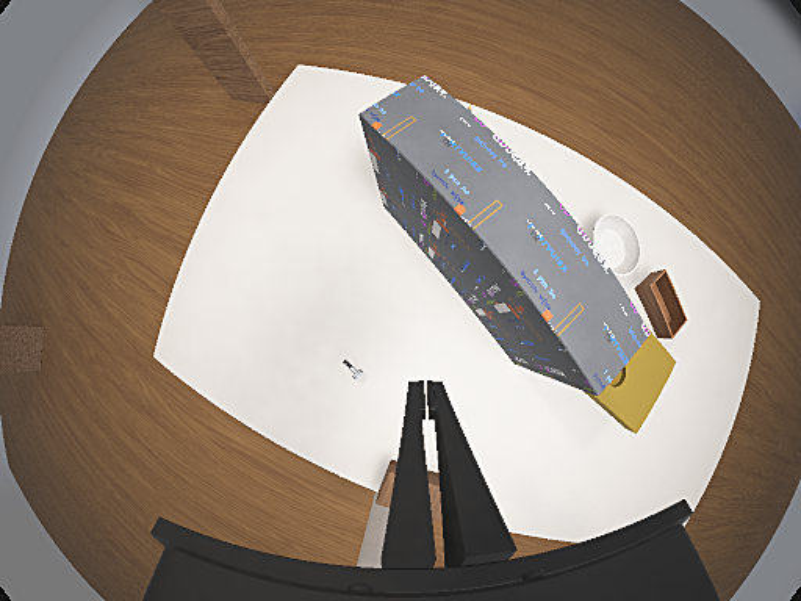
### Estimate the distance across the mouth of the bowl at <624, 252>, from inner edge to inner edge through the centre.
3.2 inches

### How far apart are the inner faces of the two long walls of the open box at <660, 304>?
1.6 inches

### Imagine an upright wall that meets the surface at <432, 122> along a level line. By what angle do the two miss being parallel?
90°

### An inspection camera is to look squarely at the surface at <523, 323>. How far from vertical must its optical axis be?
90°

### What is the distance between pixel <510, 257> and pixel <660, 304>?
14.7 inches

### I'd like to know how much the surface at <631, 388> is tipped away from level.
1°

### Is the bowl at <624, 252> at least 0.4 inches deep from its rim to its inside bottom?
yes

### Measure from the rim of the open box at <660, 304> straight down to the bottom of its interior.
1.3 inches

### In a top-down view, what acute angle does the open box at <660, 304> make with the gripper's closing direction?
57°

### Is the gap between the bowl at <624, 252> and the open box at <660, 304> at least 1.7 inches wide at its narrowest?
no

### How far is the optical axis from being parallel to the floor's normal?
5°

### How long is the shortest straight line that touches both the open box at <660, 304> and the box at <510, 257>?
6.4 inches

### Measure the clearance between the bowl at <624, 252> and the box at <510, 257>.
4.2 inches

